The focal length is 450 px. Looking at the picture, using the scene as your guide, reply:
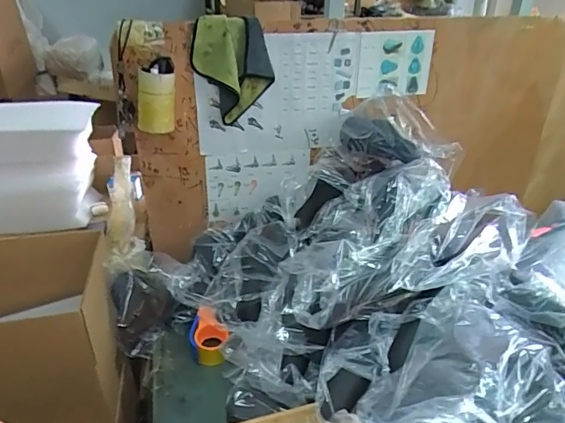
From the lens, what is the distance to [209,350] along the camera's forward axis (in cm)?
102.6

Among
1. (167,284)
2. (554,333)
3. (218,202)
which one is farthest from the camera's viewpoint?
(218,202)

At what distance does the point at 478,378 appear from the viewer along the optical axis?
0.52 m

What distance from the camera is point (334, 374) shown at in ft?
2.22

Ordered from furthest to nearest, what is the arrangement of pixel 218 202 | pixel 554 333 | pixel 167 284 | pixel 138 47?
1. pixel 218 202
2. pixel 167 284
3. pixel 138 47
4. pixel 554 333

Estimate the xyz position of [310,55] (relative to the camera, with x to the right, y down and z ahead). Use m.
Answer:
(0.072, -0.398, 1.139)

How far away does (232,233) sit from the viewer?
1191 millimetres

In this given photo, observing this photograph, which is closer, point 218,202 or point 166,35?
point 166,35

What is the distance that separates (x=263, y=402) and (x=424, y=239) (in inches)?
16.98

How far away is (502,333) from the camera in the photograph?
62.9 cm

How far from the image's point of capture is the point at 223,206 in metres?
1.24

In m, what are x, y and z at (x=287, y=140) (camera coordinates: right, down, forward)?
(0.014, -0.190, 1.199)

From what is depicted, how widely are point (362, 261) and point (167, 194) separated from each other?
2.033ft

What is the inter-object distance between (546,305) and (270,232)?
0.59 m

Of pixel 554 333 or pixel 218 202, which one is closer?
pixel 554 333

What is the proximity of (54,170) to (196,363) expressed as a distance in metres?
0.71

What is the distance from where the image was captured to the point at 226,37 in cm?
103.2

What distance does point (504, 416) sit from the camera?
483 mm

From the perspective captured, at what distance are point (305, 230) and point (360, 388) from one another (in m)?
0.44

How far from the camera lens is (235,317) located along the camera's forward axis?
0.97 m

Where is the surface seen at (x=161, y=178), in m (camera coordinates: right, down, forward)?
(-0.315, -0.087, 1.164)

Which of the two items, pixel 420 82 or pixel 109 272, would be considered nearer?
pixel 109 272

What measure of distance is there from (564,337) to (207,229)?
32.60 inches
